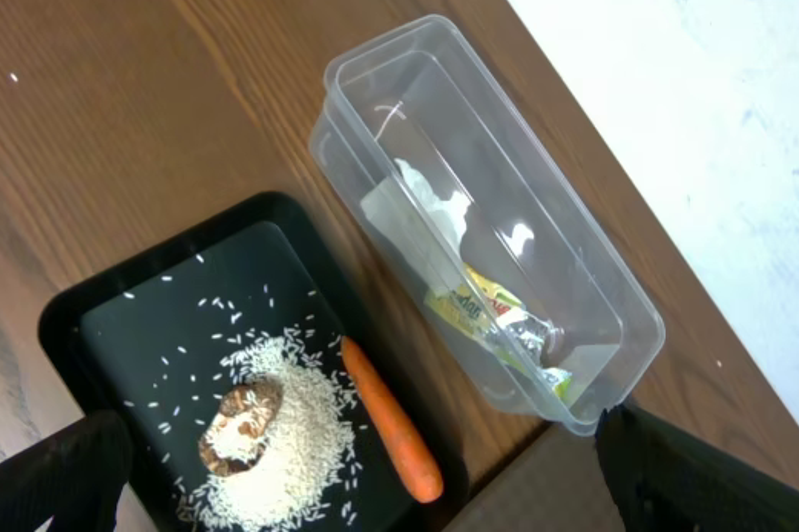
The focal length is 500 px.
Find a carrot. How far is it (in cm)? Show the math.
Location: (414, 463)
Edge pixels: (352, 340), (433, 500)
Span in the image = √((433 - 352)² + (500 - 340)²) = 179 px
True span ≈ 13.1 cm
Distance = focal length × true span / span in the image = 500 × 13.1 / 179 = 36.6 cm
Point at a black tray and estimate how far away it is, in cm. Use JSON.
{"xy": [108, 331], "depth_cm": 34.0}
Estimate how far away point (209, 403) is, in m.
0.351
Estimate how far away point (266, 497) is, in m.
0.344
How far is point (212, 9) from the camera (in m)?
0.433
